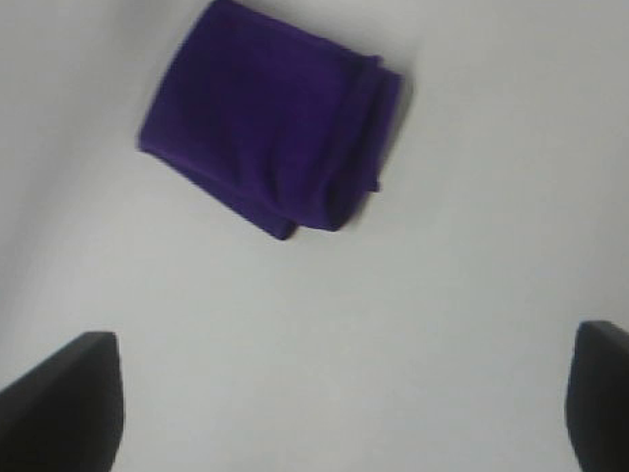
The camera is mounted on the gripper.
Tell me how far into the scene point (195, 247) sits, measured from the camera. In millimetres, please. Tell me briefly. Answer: Depth: 483 millimetres.
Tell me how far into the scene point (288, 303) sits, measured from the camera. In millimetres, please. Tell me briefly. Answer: Depth: 458 millimetres.
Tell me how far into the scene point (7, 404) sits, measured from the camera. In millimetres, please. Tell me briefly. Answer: Depth: 95 millimetres.
